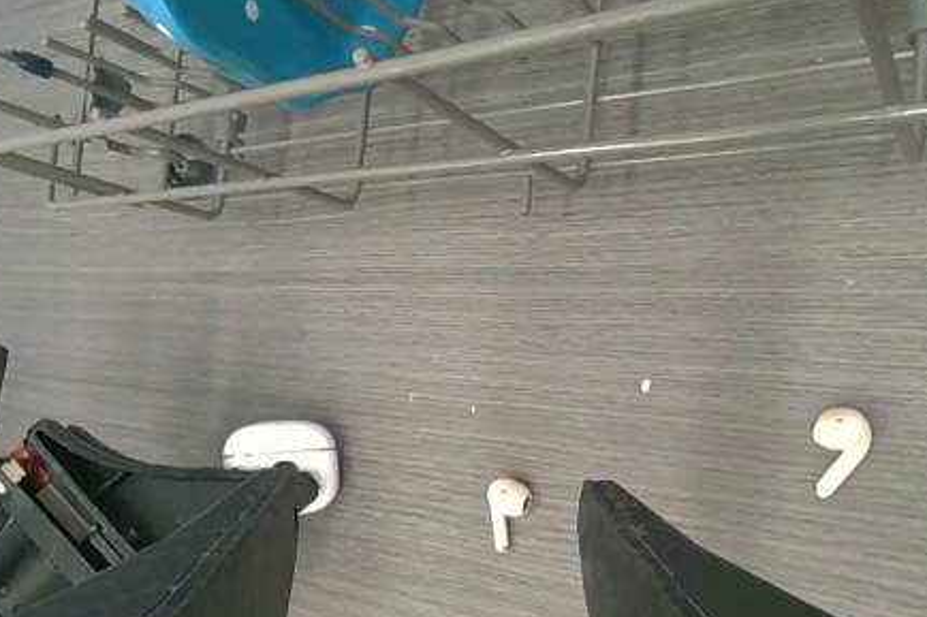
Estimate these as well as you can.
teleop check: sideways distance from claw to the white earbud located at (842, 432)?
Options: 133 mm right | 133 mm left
133 mm right
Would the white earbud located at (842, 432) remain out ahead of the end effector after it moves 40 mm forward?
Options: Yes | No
Yes
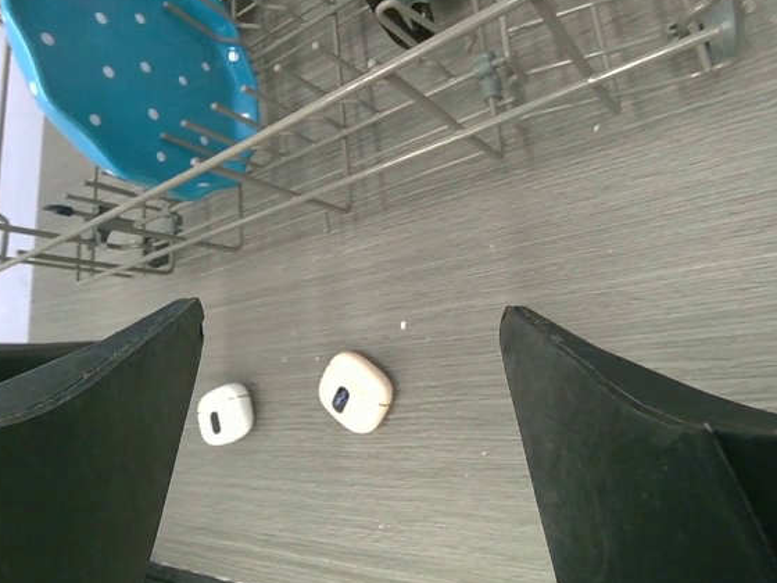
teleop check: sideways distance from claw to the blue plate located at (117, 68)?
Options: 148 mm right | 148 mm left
148 mm left
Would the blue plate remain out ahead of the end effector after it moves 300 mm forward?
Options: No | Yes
No
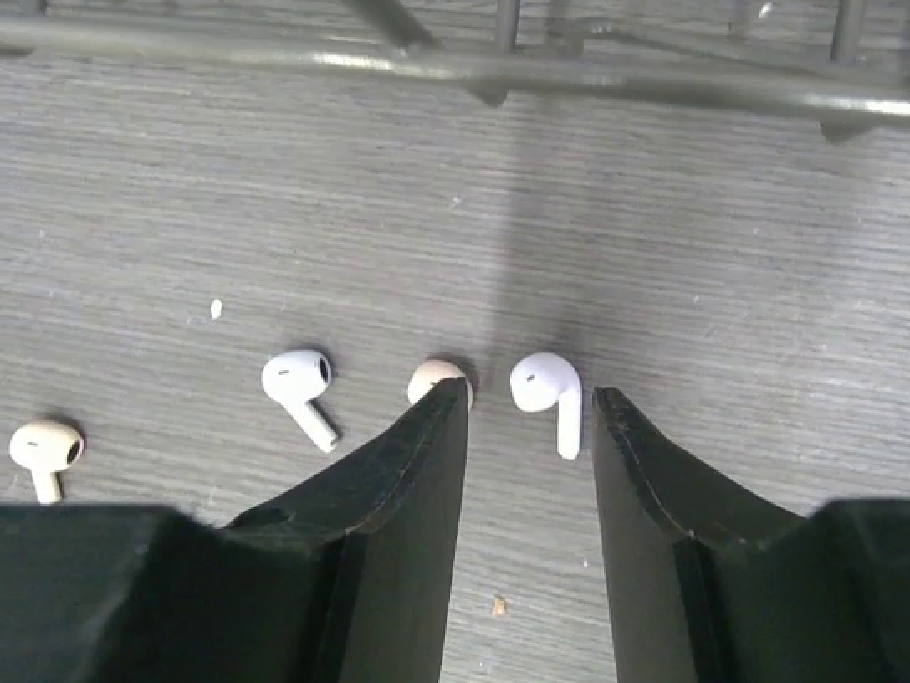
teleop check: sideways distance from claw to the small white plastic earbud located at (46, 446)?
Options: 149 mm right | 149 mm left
149 mm left
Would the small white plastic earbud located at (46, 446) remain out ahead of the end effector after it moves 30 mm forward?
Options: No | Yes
No
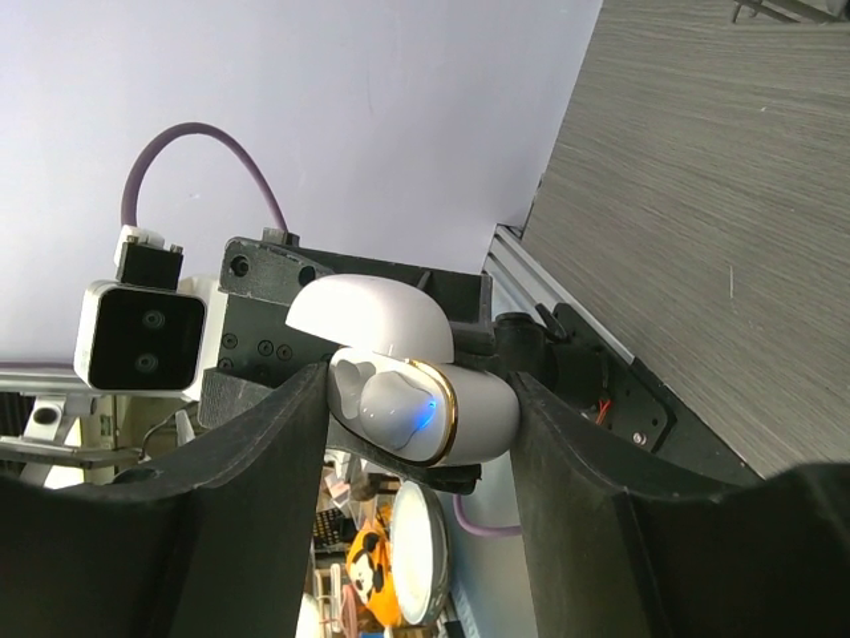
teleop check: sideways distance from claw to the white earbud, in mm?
4 mm left
